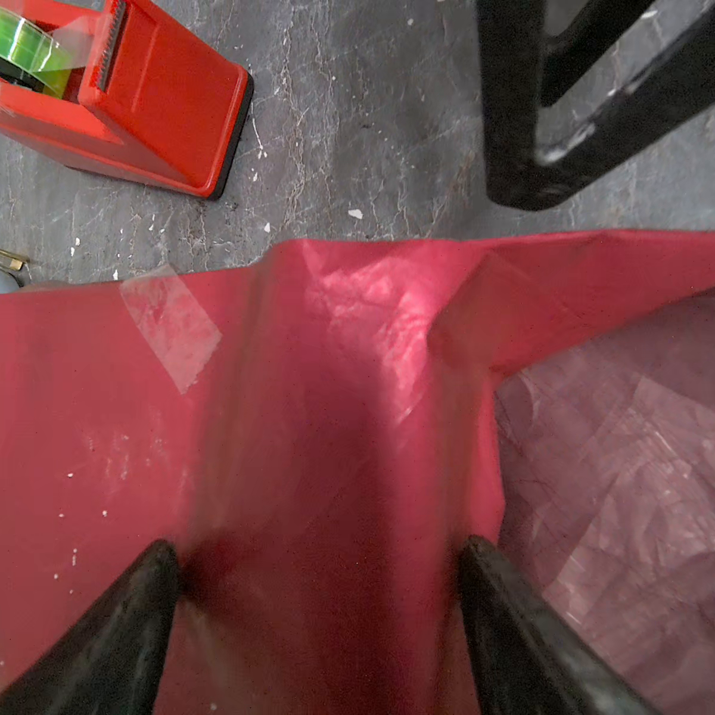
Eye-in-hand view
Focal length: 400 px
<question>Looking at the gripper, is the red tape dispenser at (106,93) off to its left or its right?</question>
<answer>The red tape dispenser at (106,93)? left.</answer>
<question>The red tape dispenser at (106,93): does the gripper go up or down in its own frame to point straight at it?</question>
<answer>The gripper should go up.</answer>
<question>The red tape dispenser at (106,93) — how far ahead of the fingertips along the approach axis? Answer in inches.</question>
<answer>4.5 in in the pointing direction.</answer>
